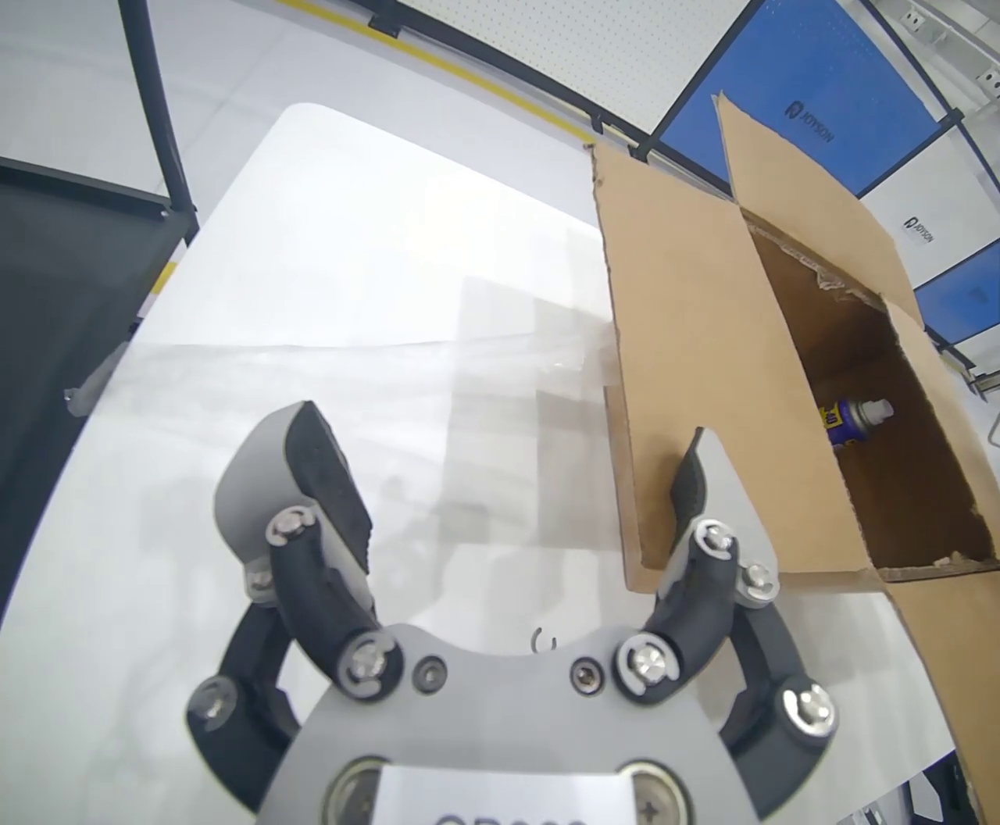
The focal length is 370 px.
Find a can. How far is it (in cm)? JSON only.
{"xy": [848, 422], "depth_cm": 33.2}
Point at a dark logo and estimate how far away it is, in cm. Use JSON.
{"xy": [797, 110], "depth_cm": 189.5}
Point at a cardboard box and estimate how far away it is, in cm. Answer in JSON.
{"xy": [772, 305], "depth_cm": 20.0}
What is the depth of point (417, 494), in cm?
24.4
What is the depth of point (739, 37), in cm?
163.3
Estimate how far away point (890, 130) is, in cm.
189.1
